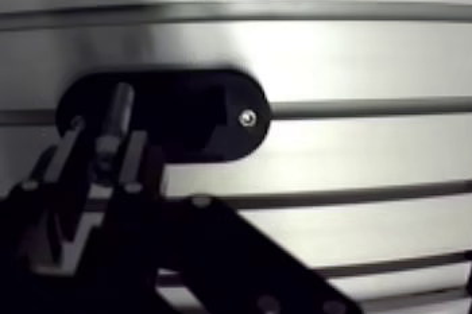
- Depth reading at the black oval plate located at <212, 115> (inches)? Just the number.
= 9.4
